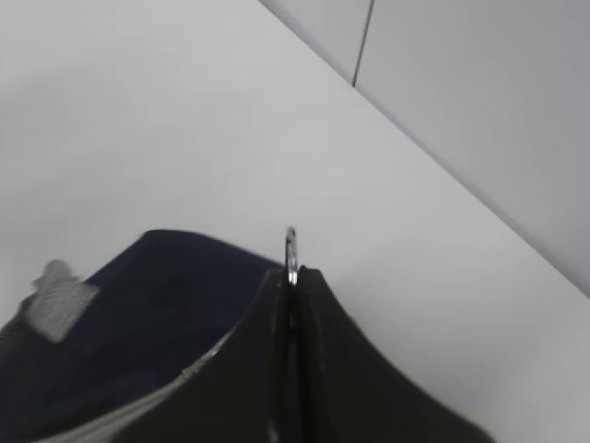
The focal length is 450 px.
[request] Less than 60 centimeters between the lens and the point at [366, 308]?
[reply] yes
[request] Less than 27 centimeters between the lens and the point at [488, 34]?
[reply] no
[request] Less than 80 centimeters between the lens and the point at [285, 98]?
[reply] yes
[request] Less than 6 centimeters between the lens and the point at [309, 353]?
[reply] no
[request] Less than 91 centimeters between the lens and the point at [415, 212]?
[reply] yes
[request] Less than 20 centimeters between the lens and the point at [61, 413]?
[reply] no
